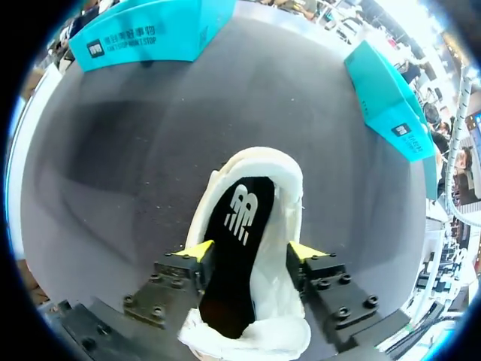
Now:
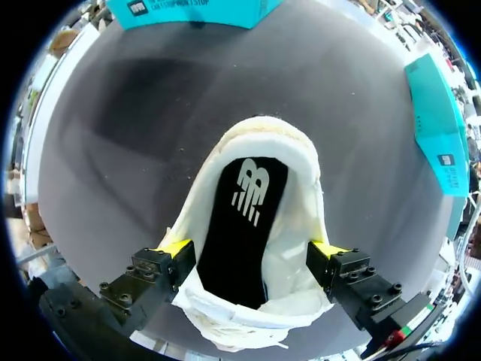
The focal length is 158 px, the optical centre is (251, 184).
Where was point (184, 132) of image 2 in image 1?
[147, 167]
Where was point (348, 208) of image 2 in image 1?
[312, 204]
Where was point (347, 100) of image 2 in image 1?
[290, 106]
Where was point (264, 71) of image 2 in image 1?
[209, 98]
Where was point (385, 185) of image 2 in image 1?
[345, 173]
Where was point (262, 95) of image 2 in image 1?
[210, 120]
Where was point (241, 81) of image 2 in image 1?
[190, 112]
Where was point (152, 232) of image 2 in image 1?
[136, 265]
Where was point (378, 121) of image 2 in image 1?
[324, 117]
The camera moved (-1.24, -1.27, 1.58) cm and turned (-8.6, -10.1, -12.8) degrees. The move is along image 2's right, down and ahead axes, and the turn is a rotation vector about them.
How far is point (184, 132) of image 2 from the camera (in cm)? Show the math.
Match in image 1: (147, 167)
Lens distortion: too large to triangulate
Depth ≈ 17.1 cm
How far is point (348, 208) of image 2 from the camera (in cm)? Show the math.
Match in image 1: (312, 204)
Lens distortion: too large to triangulate
Depth ≈ 19.1 cm
